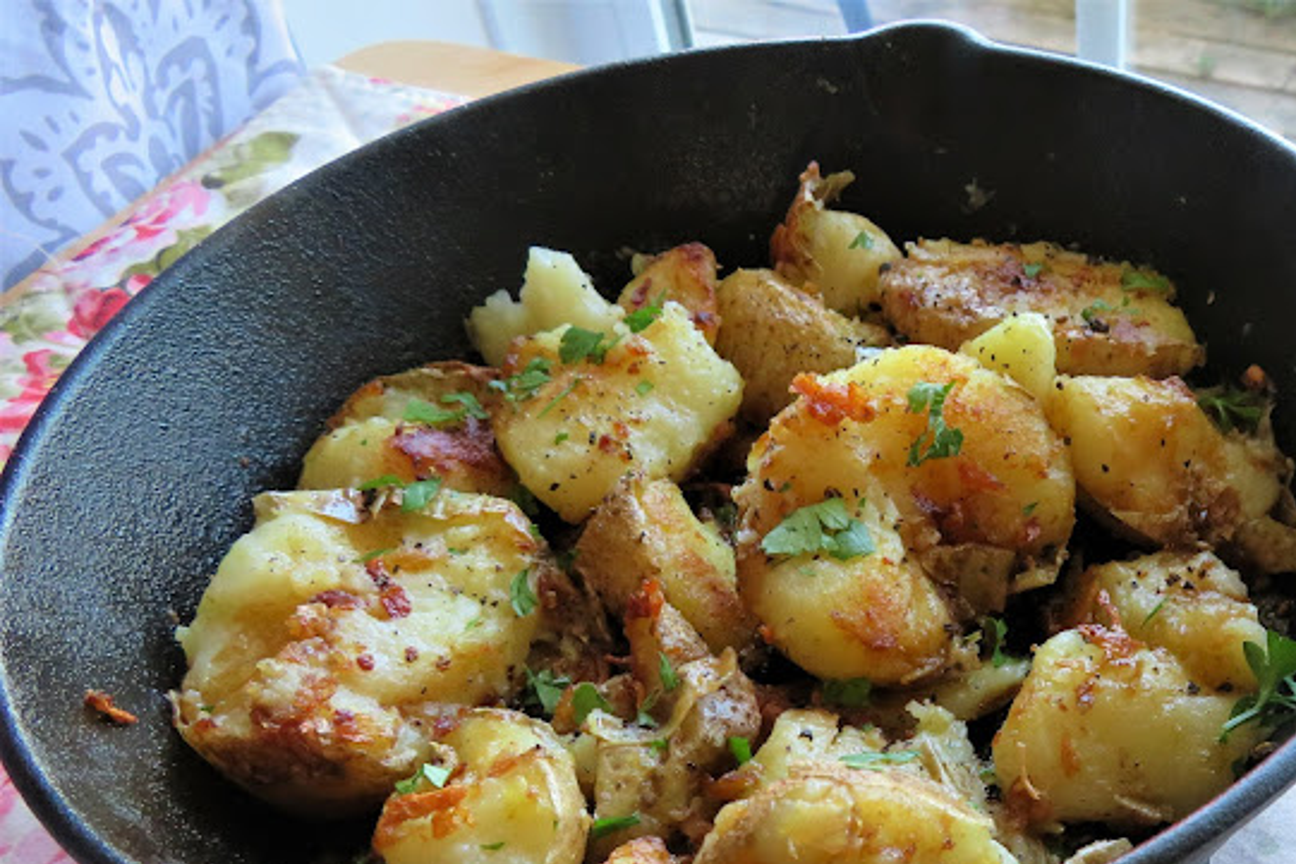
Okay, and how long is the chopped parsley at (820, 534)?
0.020 m.
